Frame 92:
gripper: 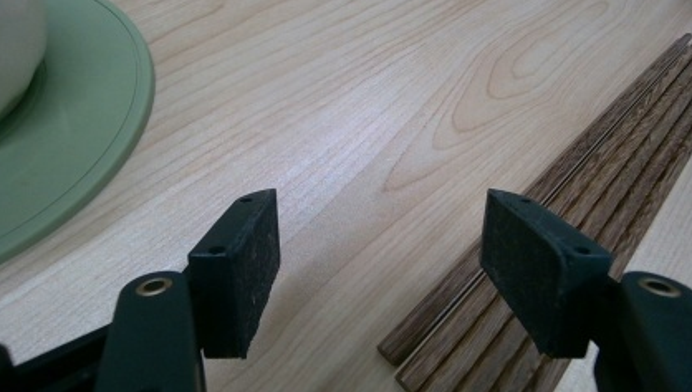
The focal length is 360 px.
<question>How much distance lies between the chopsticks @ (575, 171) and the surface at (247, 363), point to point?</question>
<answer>The surface at (247, 363) lies at a distance from the chopsticks @ (575, 171) of about 5.8 in.</answer>
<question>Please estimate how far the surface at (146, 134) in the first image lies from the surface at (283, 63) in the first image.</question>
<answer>The actual distance between the surface at (146, 134) in the first image and the surface at (283, 63) in the first image is close to 2.6 in.</answer>
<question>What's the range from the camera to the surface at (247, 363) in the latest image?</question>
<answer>Along the camera's viewing axis, the surface at (247, 363) in the latest image is 4.1 in out.</answer>
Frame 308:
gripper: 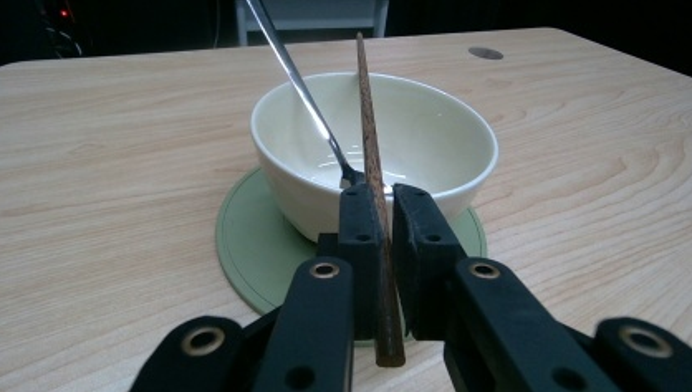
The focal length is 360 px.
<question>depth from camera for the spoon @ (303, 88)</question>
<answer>The image puts the spoon @ (303, 88) at a depth of 8.0 in.</answer>
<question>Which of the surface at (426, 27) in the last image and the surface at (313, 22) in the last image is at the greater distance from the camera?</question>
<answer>Comparing how far the surface at (426, 27) in the last image and the surface at (313, 22) in the last image are from the camera, the farther is the surface at (426, 27) in the last image.</answer>
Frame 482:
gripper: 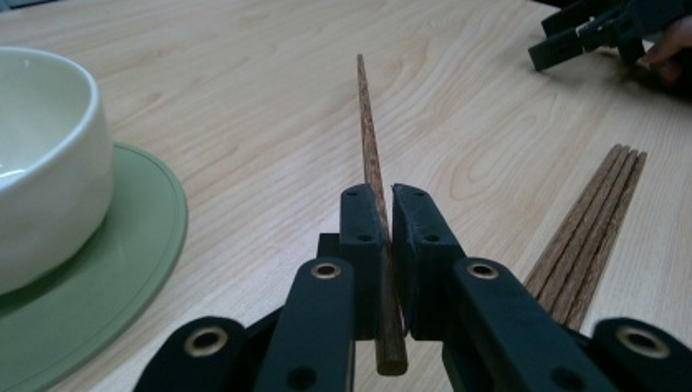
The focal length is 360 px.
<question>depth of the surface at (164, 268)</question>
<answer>From the viewpoint of this photo, the surface at (164, 268) is 6.5 in away.</answer>
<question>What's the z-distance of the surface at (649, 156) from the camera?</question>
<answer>In camera coordinates, the surface at (649, 156) has a depth of 10.1 in.</answer>
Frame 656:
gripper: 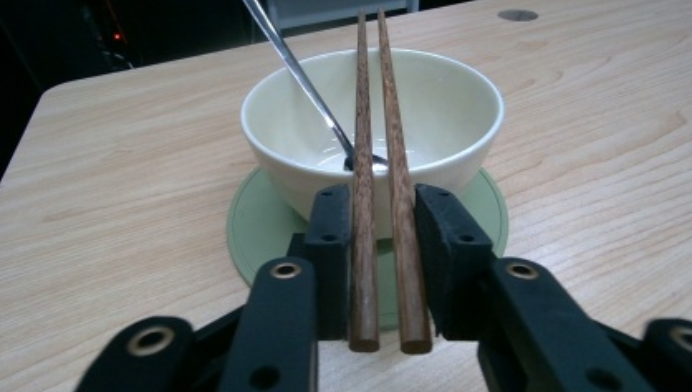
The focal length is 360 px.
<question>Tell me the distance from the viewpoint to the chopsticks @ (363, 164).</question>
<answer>Seen from the camera, the chopsticks @ (363, 164) lie at a depth of 4.6 in.</answer>
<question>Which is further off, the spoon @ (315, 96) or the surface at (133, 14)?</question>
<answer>Of the spoon @ (315, 96) and the surface at (133, 14), the one with the larger depth is the surface at (133, 14).</answer>
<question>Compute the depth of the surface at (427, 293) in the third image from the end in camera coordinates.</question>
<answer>The camera is separated from the surface at (427, 293) in the third image from the end by 3.1 in.</answer>
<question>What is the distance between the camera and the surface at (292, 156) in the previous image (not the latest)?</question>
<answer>The distance between the lens and the surface at (292, 156) in the previous image (not the latest) is 9.1 in.</answer>
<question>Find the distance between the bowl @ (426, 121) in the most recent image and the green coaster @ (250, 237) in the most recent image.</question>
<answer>In the real scene, the bowl @ (426, 121) in the most recent image and the green coaster @ (250, 237) in the most recent image are separated by 4.8 in, point to point.</answer>
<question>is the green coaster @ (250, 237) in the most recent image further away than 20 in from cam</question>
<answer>No</answer>
